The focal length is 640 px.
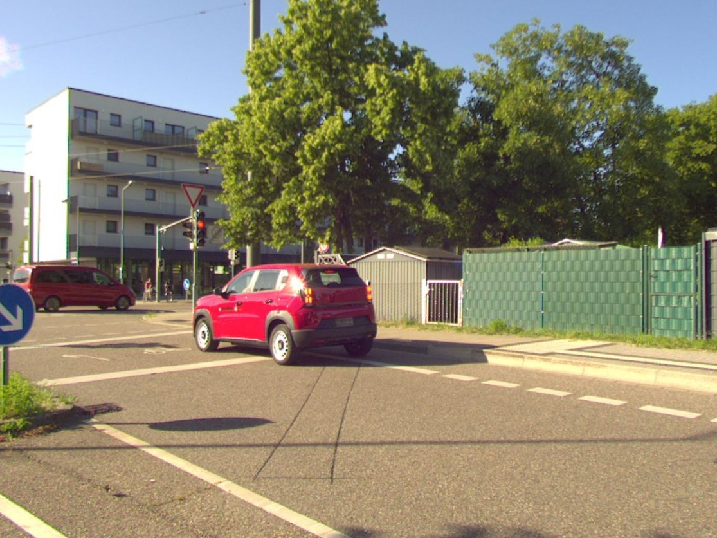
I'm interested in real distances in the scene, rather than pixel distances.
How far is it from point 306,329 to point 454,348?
8.63 feet

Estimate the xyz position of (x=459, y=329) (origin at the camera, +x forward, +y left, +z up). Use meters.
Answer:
(13.40, -2.12, -1.23)

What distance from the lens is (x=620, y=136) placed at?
2932cm

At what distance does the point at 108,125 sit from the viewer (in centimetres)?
5297

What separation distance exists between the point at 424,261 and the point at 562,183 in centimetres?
1250

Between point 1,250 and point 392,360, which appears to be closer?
point 392,360

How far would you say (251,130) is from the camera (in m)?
19.6

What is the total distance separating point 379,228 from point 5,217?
2348 inches

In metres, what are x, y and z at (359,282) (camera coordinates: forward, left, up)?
(10.38, -0.03, -0.22)

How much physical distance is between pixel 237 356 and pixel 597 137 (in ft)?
88.8

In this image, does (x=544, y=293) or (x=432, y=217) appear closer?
(x=544, y=293)

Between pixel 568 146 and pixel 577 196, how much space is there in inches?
166

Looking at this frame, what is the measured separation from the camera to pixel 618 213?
27.3 meters

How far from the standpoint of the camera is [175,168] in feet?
187

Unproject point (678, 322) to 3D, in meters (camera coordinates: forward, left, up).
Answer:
(11.21, -5.63, -0.91)

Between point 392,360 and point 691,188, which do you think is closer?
point 392,360

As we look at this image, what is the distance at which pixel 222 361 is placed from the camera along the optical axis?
33.1 feet

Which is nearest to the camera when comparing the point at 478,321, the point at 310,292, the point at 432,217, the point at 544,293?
the point at 310,292

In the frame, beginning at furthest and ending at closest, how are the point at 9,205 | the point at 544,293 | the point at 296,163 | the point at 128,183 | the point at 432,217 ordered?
the point at 9,205
the point at 128,183
the point at 432,217
the point at 296,163
the point at 544,293

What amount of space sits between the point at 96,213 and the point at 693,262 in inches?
1880

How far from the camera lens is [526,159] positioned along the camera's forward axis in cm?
2424

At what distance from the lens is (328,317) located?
1002 centimetres

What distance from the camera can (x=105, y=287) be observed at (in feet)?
94.6
